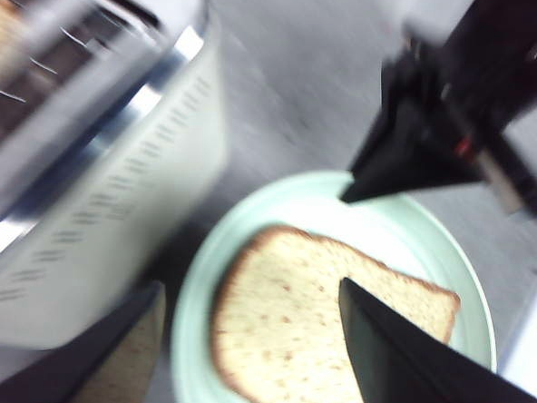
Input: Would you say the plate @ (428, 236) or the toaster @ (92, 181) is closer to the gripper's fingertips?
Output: toaster
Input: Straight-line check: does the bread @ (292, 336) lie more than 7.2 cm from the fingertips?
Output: Yes
